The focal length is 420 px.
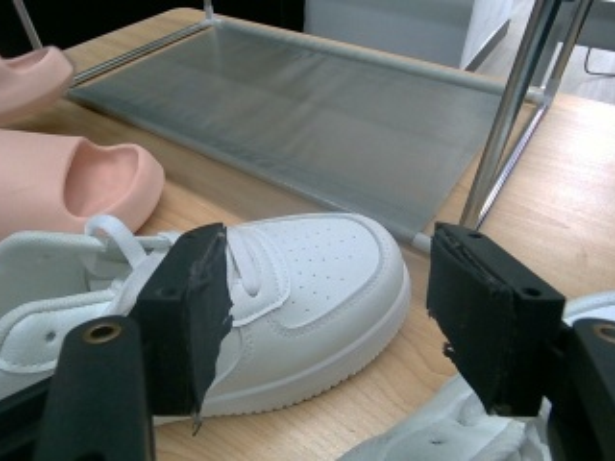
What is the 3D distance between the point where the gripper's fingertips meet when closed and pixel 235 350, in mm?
93

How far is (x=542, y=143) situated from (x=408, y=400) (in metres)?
0.28

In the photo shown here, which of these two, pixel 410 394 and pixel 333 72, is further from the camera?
pixel 333 72

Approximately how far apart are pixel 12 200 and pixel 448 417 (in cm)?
27.6

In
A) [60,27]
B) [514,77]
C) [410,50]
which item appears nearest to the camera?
[514,77]

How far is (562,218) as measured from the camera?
0.32 metres

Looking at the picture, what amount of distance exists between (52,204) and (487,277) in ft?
0.91

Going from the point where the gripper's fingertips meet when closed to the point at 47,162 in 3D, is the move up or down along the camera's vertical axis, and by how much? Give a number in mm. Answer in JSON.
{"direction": "up", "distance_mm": 53}

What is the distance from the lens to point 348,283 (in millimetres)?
207

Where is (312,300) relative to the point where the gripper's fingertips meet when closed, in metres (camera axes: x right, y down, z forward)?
(-0.003, 0.027, 0.084)

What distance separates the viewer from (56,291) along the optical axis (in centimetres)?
19.9

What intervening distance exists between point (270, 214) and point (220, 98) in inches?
7.69

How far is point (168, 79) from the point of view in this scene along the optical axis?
1.615 feet

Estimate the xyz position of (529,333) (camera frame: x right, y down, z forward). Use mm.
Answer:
(37, 17, 71)

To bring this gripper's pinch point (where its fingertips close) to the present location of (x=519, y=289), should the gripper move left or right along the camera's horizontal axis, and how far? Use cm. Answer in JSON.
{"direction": "right", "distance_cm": 3.1}

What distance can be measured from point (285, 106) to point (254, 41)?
0.19 m

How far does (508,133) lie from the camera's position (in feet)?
0.70

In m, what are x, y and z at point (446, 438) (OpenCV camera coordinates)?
(0.037, 0.056, 0.112)

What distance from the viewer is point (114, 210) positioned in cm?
28.3

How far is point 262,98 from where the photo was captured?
45.1 centimetres

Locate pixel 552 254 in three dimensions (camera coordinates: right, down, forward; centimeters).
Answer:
(16.8, 1.7, 29.2)

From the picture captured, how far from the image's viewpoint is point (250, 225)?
229 mm

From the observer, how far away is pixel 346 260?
21.5 cm

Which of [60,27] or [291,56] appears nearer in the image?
[291,56]

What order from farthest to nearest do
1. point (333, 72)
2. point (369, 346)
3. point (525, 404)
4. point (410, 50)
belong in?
point (410, 50), point (333, 72), point (369, 346), point (525, 404)

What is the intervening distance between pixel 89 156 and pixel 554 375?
0.34 meters

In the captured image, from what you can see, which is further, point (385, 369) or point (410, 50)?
point (410, 50)
